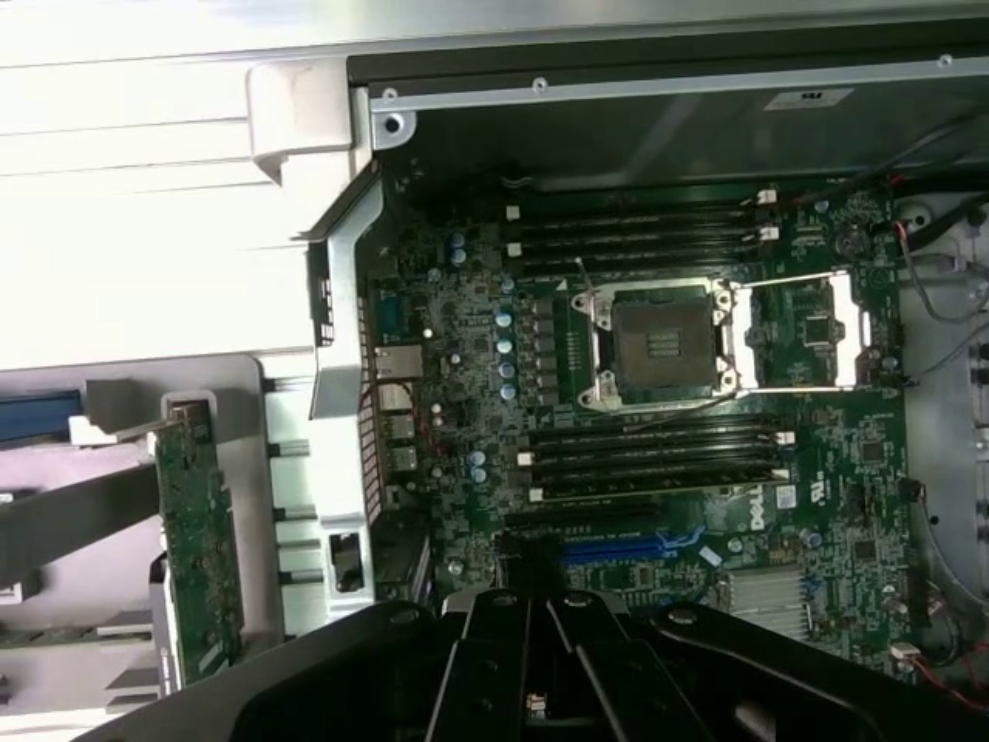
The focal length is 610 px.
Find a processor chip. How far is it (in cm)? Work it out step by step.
Pixel: (665, 340)
Edge pixels: (615, 347), (713, 341)
Size in pixels = √((713 - 615)² + (347 - 341)²) = 98 px
Actual size ≈ 5.7 cm
Distance = focal length × actual size / size in pixels = 610 × 5.7 / 98 = 35.5 cm
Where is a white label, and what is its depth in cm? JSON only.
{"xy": [801, 101], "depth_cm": 24.4}
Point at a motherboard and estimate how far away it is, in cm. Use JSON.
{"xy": [640, 387], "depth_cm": 35.1}
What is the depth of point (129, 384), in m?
0.36
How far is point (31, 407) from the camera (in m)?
0.29
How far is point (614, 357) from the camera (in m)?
0.35
